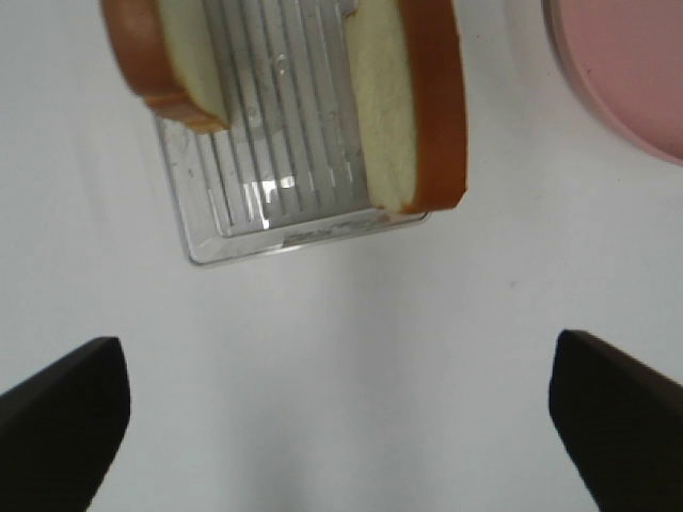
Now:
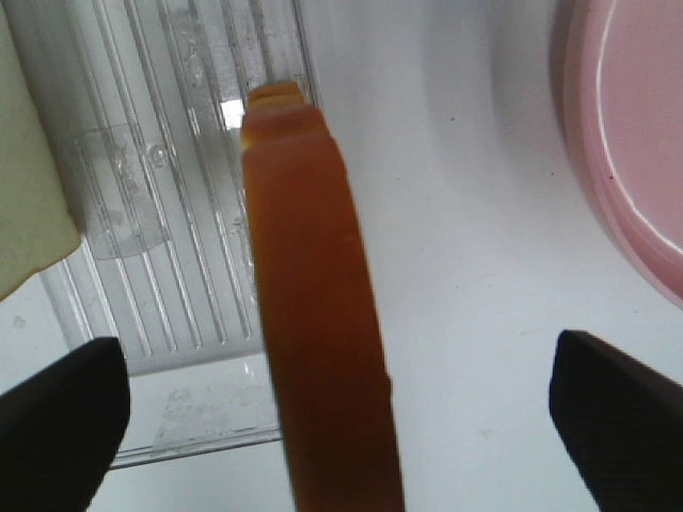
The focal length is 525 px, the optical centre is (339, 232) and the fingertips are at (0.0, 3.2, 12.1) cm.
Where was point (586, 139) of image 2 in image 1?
[568, 39]
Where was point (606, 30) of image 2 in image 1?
out of view
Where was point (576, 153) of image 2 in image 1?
[565, 58]
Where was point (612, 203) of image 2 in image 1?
[593, 89]
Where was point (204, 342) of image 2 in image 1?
[305, 206]
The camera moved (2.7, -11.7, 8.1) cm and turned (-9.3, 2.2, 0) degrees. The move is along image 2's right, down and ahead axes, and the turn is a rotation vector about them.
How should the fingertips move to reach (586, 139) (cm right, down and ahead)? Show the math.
Same point in image 1: (568, 39)
Lens distortion: small
Corrected for the turn = (568, 39) rotated by (9.3, -2.2, 0) degrees = (561, -61)
Disparity in y = -61 − 139 = -200 px
Pixels from centre = -61 − 232 = -293 px
Depth = (focal length × move down − pixels from centre × move ahead) ÷ disparity = (525 × (-11.7) − (-293) × 8.1) ÷ (-200) = (-6142.5 − (-2373.3)) ÷ (-200) = -3769.2 ÷ (-200) = 18.8 cm
Right of the camera = (x − centre x) × depth ÷ focal length = (586 − 339) × 18.8 ÷ 525 = 8.8 cm
Down from the camera = (y − centre y) × depth ÷ focal length = (139 − 232) × 18.8 ÷ 525 = -3.3 cm
Offset = (right, down, depth) − fingertips = (8.8, -3.3, 18.8) − (0.0, 3.2, 12.1) = (8.8, -6.5, 6.7) cm
If I closed now, would that point be between the fingertips? no
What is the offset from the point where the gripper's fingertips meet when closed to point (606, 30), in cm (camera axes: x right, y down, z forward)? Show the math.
Same point in image 1: out of view, so can't triangulate
Estimated depth ≈ 19.3 cm
Right of the camera ≈ 9.7 cm
Down from the camera ≈ -7.3 cm
Offset = (right, down, depth) − fingertips = (9.7, -7.3, 19.3) − (0.0, 3.2, 12.1) = (9.7, -10.5, 7.2) cm
If I closed now, would that point be between the fingertips? no
